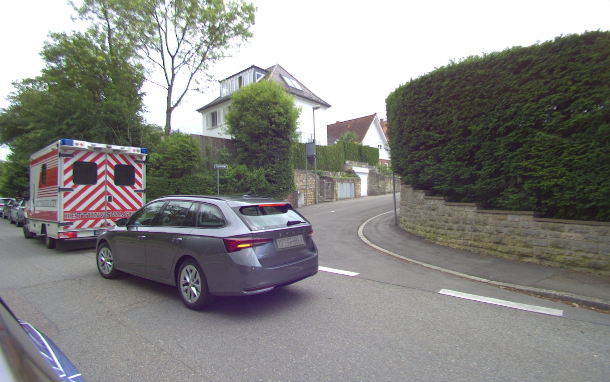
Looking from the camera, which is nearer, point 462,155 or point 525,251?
point 525,251

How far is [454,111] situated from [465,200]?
2.29 metres

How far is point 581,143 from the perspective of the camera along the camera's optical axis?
5329 mm

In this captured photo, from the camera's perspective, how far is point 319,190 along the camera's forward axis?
952 inches

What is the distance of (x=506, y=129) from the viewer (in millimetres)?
6319

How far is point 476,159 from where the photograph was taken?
759 centimetres

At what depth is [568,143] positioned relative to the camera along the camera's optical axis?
5.53m

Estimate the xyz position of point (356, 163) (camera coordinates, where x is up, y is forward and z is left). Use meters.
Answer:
(2.46, 29.91, -5.29)

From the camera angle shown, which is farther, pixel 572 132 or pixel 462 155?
pixel 462 155

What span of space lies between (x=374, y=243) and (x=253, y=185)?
10530 mm

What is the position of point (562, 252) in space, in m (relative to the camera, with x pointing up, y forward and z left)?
(-1.09, 5.64, -4.67)

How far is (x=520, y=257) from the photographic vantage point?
6.26 meters

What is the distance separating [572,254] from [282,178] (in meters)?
14.8

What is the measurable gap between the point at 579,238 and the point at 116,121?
2021 cm

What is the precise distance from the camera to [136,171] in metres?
9.46

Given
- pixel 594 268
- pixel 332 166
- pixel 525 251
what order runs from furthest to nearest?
pixel 332 166 > pixel 525 251 > pixel 594 268

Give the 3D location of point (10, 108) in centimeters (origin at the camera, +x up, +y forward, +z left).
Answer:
(541, 2169, 1986)

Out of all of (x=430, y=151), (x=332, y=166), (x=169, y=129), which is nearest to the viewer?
(x=430, y=151)

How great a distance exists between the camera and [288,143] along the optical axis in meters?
19.4

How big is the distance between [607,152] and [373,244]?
524 cm

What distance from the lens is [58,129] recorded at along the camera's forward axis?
19.6 metres

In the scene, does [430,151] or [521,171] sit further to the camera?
[430,151]

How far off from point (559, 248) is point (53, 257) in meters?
11.0
